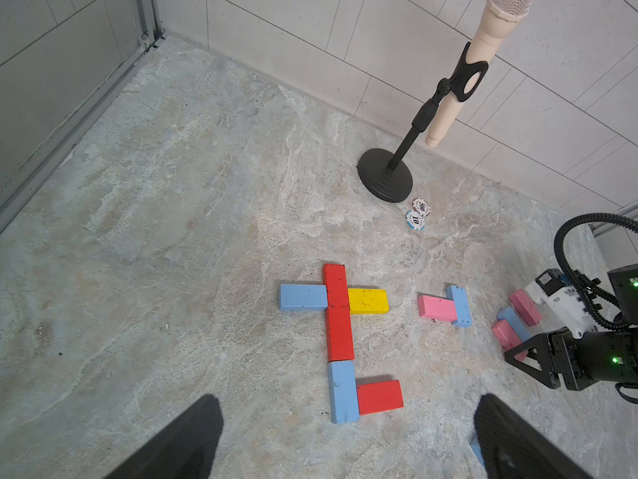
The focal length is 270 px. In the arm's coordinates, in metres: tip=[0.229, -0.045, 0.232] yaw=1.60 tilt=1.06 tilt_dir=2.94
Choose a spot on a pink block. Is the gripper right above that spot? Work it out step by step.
Pink block: pixel (436, 308)
Going straight down, the gripper lands at: (265, 415)
Offset right in the image ≈ 0.230 m
Offset up in the image ≈ 0.132 m
Image right, in the arm's axes = (cos(yaw), sin(yaw)) = (cos(1.60), sin(1.60)) = (-0.029, 1.000)
Image up, in the arm's axes = (-sin(yaw), cos(yaw)) = (-1.000, -0.029)
Move = offset right * image right + offset up * image up = 0.230 * (-0.029, 1.000) + 0.132 * (-1.000, -0.029) = (-0.139, 0.226) m
New position = tip + move = (0.229, -0.045) + (-0.139, 0.226) = (0.090, 0.181) m
Distance to move = sqrt((-0.139)^2 + 0.226^2) = 0.265 m
Lined up (within 0.02 m)? 0.265 >= 0.02, so no
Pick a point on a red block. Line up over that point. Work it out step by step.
Red block: pixel (380, 396)
Going straight down, the gripper lands at: (265, 415)
Offset right in the image ≈ 0.129 m
Offset up in the image ≈ 0.019 m
Image right, in the arm's axes = (cos(yaw), sin(yaw)) = (cos(1.60), sin(1.60)) = (-0.029, 1.000)
Image up, in the arm's axes = (-sin(yaw), cos(yaw)) = (-1.000, -0.029)
Move = offset right * image right + offset up * image up = 0.129 * (-0.029, 1.000) + 0.019 * (-1.000, -0.029) = (-0.023, 0.128) m
New position = tip + move = (0.229, -0.045) + (-0.023, 0.128) = (0.206, 0.083) m
Distance to move = sqrt((-0.023)^2 + 0.128^2) = 0.130 m
Lined up to begin with (within 0.02 m)? 0.130 >= 0.02, so no
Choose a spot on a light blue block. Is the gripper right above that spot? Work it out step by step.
Light blue block: pixel (343, 390)
Going straight down, the gripper lands at: (265, 415)
Offset right in the image ≈ 0.081 m
Offset up in the image ≈ 0.024 m
Image right, in the arm's axes = (cos(yaw), sin(yaw)) = (cos(1.60), sin(1.60)) = (-0.029, 1.000)
Image up, in the arm's axes = (-sin(yaw), cos(yaw)) = (-1.000, -0.029)
Move = offset right * image right + offset up * image up = 0.081 * (-0.029, 1.000) + 0.024 * (-1.000, -0.029) = (-0.026, 0.080) m
New position = tip + move = (0.229, -0.045) + (-0.026, 0.080) = (0.203, 0.035) m
Distance to move = sqrt((-0.026)^2 + 0.080^2) = 0.084 m
Lined up (within 0.02 m)? 0.084 >= 0.02, so no
